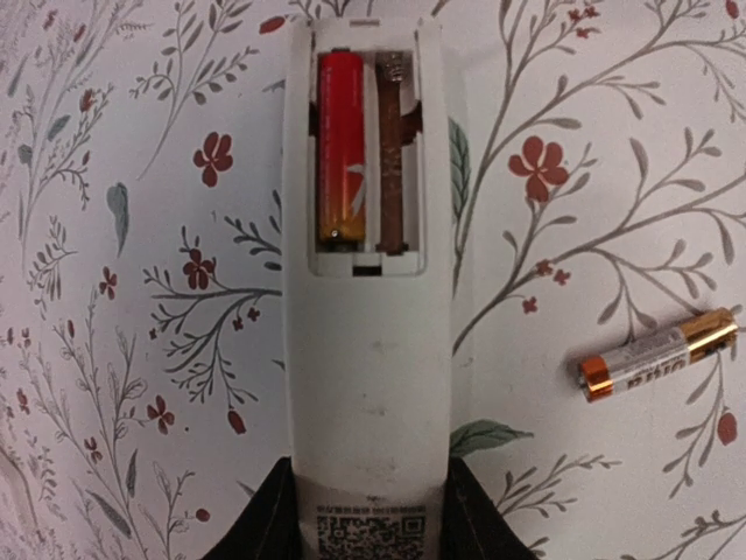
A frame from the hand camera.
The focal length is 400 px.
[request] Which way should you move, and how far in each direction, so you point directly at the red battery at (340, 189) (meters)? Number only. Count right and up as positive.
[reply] (-0.006, 0.068)
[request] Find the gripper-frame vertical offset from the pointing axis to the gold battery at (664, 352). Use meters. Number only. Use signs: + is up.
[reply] 0.040
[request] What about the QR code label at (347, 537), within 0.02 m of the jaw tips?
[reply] no
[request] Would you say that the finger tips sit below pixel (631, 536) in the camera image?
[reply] no
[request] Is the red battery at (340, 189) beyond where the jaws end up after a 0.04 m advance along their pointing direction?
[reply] no
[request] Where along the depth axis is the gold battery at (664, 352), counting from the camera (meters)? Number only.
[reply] 0.073
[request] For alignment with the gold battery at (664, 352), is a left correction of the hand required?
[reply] no
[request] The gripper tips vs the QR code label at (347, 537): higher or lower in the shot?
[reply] higher
